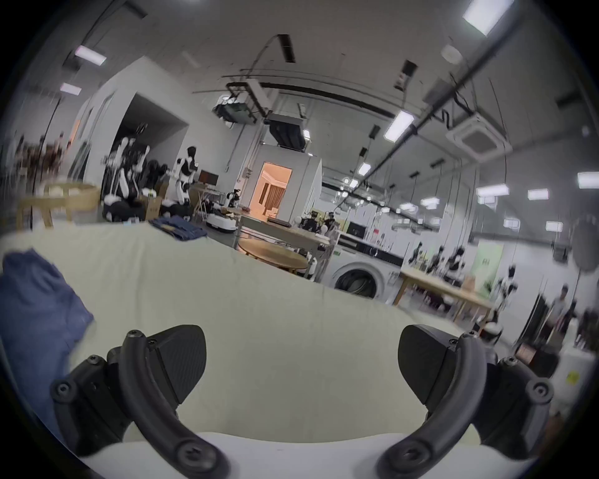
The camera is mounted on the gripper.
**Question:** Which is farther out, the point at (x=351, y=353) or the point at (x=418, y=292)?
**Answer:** The point at (x=418, y=292).

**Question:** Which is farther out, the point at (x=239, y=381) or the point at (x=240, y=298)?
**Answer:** The point at (x=240, y=298).

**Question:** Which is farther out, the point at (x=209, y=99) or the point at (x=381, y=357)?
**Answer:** The point at (x=209, y=99).

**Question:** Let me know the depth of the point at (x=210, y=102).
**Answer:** Around 395.8 centimeters.

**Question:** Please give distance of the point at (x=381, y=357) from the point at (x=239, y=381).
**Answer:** Around 38.7 centimeters.

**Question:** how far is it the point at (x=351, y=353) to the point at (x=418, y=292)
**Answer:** Around 528.3 centimeters.

